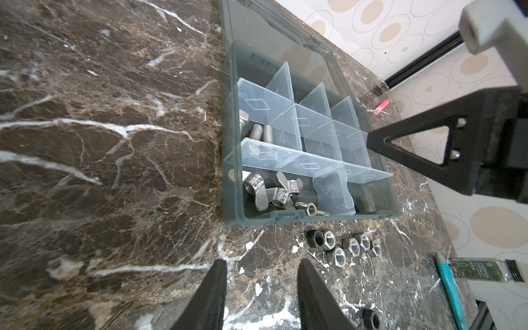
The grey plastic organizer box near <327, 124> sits 8.8 in from the gripper's fingertips.
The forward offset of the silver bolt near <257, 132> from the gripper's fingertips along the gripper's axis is 6.4 in.
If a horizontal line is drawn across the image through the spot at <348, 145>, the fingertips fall below it.
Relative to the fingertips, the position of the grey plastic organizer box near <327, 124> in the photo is higher.
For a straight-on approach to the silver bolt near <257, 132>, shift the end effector 0.1 in to the left and 0.7 in up.
